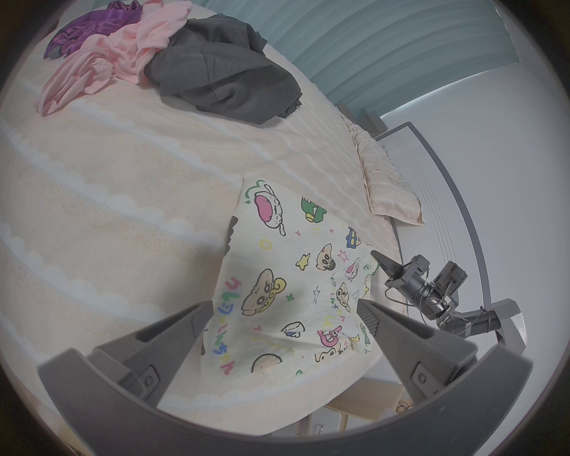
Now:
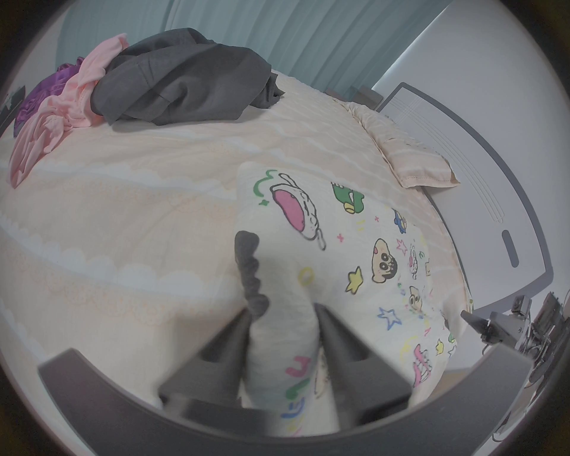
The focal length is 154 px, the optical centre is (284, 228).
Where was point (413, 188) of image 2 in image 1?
[381, 216]
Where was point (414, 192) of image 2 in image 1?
[381, 219]
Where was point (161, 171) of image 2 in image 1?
[203, 156]
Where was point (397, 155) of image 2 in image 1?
[376, 185]
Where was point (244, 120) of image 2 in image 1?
[264, 126]
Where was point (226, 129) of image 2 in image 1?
[250, 133]
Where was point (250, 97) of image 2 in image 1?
[276, 112]
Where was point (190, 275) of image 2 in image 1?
[216, 234]
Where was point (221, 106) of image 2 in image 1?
[253, 113]
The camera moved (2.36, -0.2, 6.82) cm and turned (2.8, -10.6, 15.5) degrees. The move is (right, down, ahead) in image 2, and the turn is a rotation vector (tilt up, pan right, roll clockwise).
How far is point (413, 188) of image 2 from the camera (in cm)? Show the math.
In image 1: (381, 216)
Lens distortion: too large to triangulate
Depth by eye: about 52.7 cm
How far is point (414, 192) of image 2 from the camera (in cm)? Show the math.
In image 1: (381, 219)
Lens distortion: too large to triangulate
Depth by eye: about 50.9 cm
